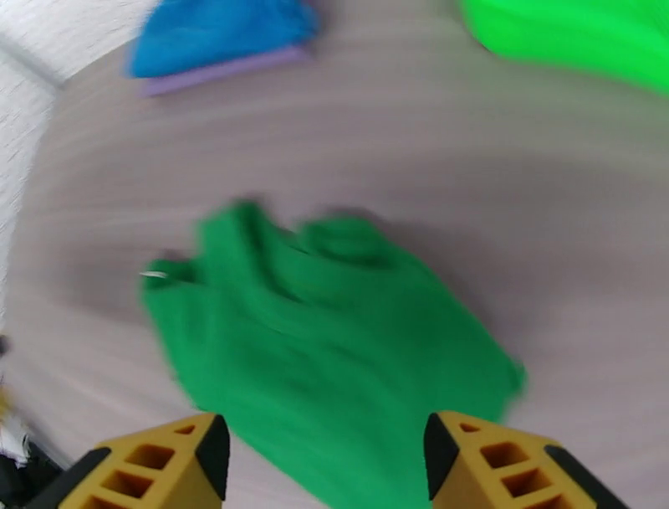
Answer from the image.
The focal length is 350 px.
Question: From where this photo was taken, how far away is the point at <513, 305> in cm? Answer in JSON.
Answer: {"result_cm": 22.8}

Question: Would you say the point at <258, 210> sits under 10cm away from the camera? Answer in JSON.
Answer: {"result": false}

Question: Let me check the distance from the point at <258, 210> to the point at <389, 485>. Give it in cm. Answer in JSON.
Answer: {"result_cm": 24.1}

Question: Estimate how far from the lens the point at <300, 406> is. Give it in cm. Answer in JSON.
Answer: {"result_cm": 21.9}

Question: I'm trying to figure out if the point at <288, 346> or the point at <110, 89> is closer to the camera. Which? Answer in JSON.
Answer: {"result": "point at <288, 346>"}

